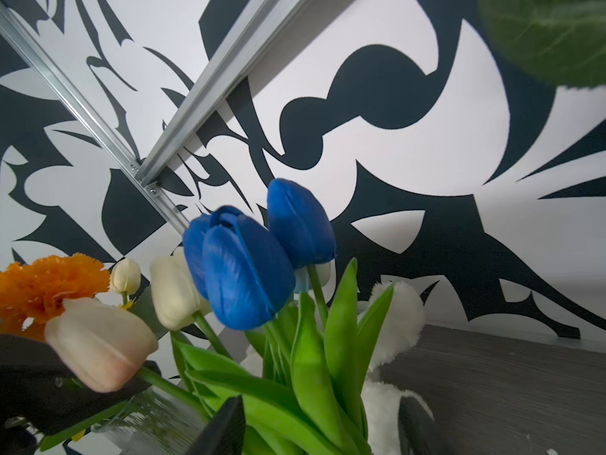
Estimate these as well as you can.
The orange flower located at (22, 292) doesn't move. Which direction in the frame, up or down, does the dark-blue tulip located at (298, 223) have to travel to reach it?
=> down
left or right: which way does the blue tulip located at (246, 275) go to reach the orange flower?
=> left
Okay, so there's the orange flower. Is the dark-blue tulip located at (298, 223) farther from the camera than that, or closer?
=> closer
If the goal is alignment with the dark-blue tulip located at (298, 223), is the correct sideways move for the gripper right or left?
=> left
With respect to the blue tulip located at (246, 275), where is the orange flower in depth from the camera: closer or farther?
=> farther
